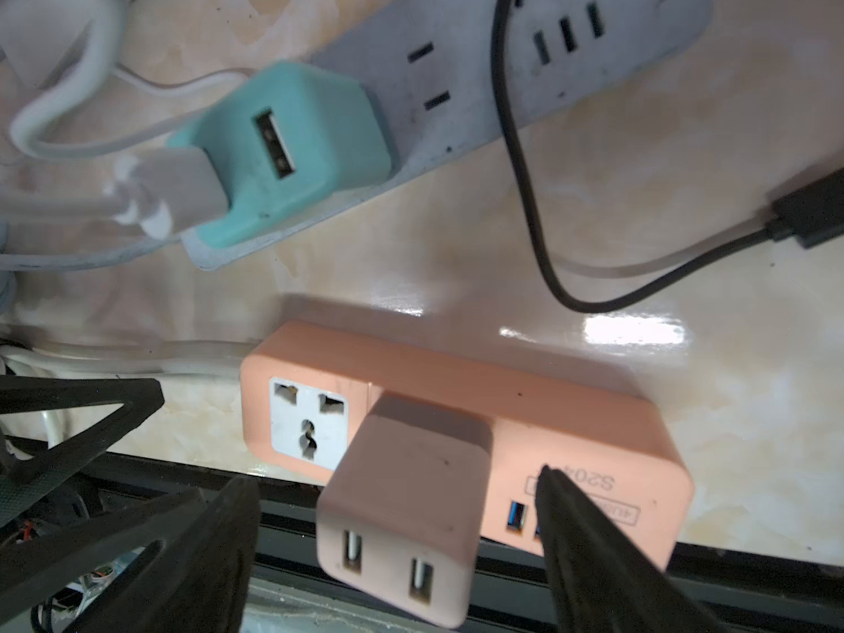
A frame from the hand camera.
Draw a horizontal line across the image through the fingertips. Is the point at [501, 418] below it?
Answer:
no
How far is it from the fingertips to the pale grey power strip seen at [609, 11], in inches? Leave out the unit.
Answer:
5.0
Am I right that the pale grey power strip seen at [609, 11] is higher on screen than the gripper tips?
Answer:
yes
